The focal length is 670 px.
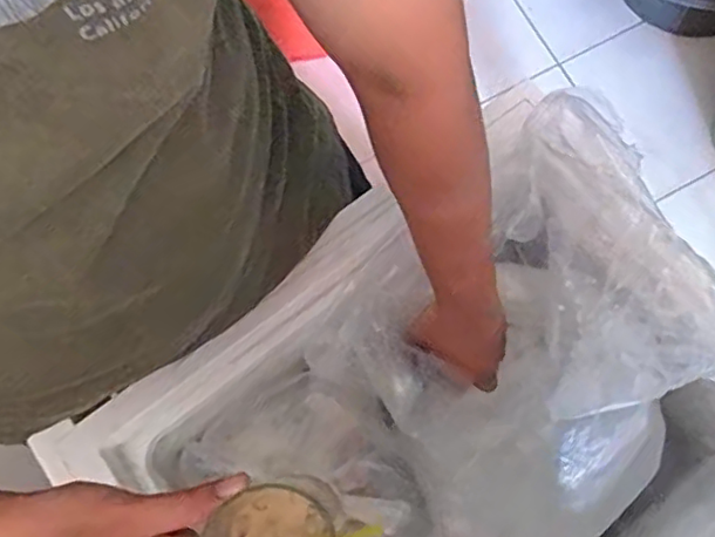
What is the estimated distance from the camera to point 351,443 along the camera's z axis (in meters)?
0.567

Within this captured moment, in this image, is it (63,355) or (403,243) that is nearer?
(63,355)

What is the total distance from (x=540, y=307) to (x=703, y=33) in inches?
42.79

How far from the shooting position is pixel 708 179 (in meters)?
1.332

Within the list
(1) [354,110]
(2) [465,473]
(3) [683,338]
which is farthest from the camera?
(1) [354,110]

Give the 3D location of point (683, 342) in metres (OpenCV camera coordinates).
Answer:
(0.243, 0.056, 0.466)

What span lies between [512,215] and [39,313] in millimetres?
374

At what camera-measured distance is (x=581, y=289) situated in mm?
491

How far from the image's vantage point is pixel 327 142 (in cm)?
64.5

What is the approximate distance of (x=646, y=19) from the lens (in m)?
1.474

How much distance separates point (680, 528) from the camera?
1.763ft

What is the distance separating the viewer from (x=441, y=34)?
351 mm

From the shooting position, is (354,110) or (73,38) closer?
(73,38)

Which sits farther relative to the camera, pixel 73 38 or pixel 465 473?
pixel 465 473

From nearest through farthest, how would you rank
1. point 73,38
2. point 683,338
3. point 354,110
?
point 73,38 < point 683,338 < point 354,110

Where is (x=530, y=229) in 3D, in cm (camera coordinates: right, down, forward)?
(15.1, -3.4, 56.7)

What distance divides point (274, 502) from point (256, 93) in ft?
0.853

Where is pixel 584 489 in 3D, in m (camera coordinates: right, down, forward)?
(0.178, 0.174, 0.504)

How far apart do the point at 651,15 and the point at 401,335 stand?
125.9 cm

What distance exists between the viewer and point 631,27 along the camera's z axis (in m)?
1.422

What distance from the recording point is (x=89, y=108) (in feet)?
0.916

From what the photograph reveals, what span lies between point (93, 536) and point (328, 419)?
0.238 metres
